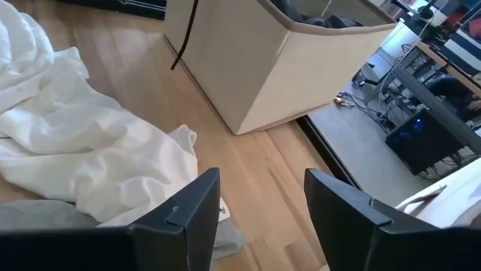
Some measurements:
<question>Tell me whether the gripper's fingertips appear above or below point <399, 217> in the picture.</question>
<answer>In the picture, the gripper's fingertips are above point <399, 217>.</answer>
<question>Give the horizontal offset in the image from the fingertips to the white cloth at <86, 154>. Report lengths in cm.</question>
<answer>Roughly 17.7 centimetres to the left for the white cloth at <86, 154>.</answer>
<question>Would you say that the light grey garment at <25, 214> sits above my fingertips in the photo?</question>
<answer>No.</answer>
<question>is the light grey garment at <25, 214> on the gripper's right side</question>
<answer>no</answer>
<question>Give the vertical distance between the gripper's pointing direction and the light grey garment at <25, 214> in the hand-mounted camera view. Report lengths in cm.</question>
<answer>Around 7.7 centimetres down, I think.</answer>
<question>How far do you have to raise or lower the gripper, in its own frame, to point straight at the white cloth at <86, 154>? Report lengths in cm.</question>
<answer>The gripper's vertical error to the white cloth at <86, 154>, expressed in its own frame, is 5.1 centimetres down.</answer>
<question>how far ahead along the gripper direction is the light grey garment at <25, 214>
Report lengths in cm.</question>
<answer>Still 6.9 centimetres.</answer>
